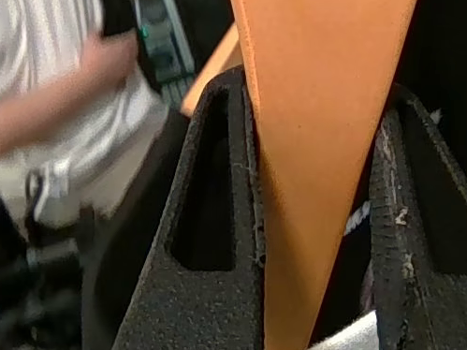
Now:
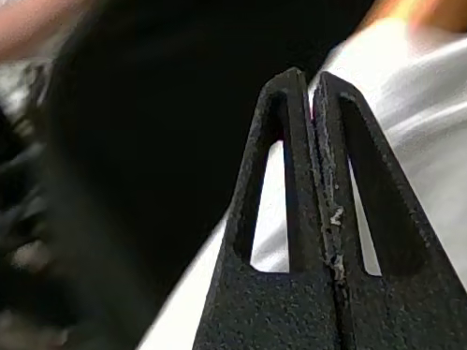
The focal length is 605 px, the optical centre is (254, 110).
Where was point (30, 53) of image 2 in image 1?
[45, 138]
